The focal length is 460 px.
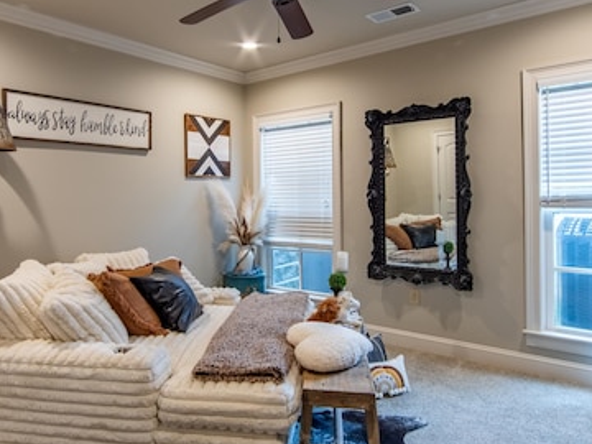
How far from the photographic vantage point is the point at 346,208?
4.38m

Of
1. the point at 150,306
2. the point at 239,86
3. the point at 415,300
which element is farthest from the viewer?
the point at 239,86

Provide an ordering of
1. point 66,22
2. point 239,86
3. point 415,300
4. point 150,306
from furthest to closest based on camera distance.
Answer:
point 239,86
point 415,300
point 66,22
point 150,306

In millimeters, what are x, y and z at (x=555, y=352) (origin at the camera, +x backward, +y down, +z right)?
(-3459, 883, 1757)

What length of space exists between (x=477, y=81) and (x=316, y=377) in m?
2.62

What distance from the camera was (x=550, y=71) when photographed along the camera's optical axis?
10.9ft

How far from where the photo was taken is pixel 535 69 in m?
3.38

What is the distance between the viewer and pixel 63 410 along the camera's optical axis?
2032 millimetres

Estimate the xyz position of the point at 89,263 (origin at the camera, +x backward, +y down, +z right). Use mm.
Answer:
(-2974, 273, -1376)

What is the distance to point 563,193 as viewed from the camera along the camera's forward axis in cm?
339

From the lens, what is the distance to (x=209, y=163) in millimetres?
4534

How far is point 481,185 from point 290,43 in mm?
1939

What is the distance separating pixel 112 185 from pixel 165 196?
0.54 meters

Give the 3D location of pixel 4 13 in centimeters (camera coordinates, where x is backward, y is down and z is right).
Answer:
(-294, -145, -203)

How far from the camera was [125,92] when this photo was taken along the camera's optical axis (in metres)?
3.77

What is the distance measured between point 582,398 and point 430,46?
2.68 metres

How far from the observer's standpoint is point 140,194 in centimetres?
392

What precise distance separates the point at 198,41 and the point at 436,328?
10.1 feet

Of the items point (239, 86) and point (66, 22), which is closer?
point (66, 22)

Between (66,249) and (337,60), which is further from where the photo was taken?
(337,60)

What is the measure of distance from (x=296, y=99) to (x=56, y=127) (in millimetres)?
2277

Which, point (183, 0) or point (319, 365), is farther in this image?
point (183, 0)

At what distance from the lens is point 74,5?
301 cm
